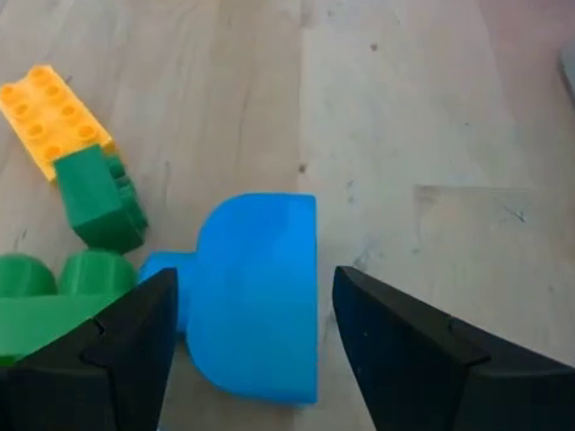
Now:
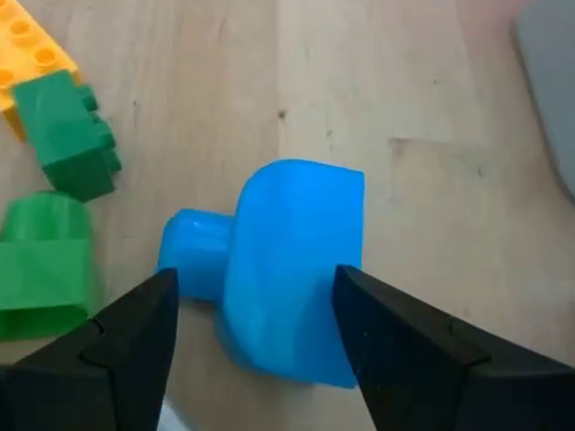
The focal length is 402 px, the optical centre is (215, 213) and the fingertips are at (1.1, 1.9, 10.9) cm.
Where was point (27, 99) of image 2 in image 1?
[64, 171]
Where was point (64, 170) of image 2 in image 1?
[92, 229]
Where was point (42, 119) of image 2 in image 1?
[74, 187]
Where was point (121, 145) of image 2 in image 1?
[150, 203]
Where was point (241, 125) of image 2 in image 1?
[262, 180]
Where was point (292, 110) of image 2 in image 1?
[312, 164]
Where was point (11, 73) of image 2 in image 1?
[58, 148]
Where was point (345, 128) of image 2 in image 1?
[367, 178]
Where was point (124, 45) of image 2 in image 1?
[160, 114]
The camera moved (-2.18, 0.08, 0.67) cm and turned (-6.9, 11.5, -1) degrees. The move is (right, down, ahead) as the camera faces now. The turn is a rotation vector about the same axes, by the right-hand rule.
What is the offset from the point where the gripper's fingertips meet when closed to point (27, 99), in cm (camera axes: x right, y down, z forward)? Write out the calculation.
Same point in image 1: (64, 171)
Lens distortion: small
Without the rotation = (64, 171) rotated by (6.9, -11.5, 1) degrees = (-41, 110)
Parallax in x = -41 - 27 = -68 px
Pixels from centre = -41 - 215 = -256 px
Depth = (focal length * move right - pixels from centre * move ahead) / parallax = (402 * (-2.18) - (-256) * 0.67) / (-68) = (-876.36 - (-171.52)) / (-68) = -704.84 / (-68) = 10.4 cm
Right of the camera = (x - centre x) * depth / focal length = (27 - 215) * 10.4 / 402 = -4.9 cm
Down from the camera = (y - centre y) * depth / focal length = (99 - 213) * 10.4 / 402 = -2.9 cm
From the fingertips = (right, down, depth) - fingertips = (-4.9, -2.9, 10.4) - (1.1, 1.9, 10.9) = (-6.0, -4.8, -0.5) cm
Would the fingertips close on that exact spot? no
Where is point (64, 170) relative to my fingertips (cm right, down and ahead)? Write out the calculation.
Same point in image 1: (92, 229)
Lens distortion: small
Without the rotation = (92, 229) rotated by (6.9, -11.5, 1) degrees = (-4, 177)
Parallax in x = -4 - 64 = -68 px
Pixels from centre = -4 - 215 = -219 px
Depth = (focal length * move right - pixels from centre * move ahead) / parallax = (402 * (-2.18) - (-219) * 0.67) / (-68) = (-876.36 - (-146.73)) / (-68) = -729.63 / (-68) = 10.7 cm
Right of the camera = (x - centre x) * depth / focal length = (64 - 215) * 10.7 / 402 = -4.0 cm
Down from the camera = (y - centre y) * depth / focal length = (170 - 213) * 10.7 / 402 = -1.1 cm
From the fingertips = (right, down, depth) - fingertips = (-4.0, -1.1, 10.7) - (1.1, 1.9, 10.9) = (-5.1, -3.0, -0.2) cm
Would the fingertips close on that exact spot? no
